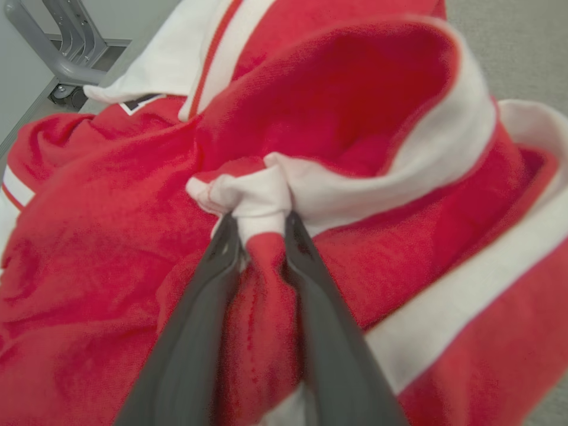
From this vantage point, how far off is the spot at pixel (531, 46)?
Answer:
It's roughly 19.4 cm from the lens.
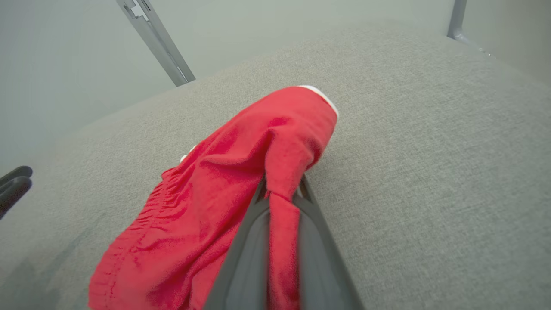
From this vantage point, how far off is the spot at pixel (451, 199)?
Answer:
It's roughly 13.9 cm from the lens.
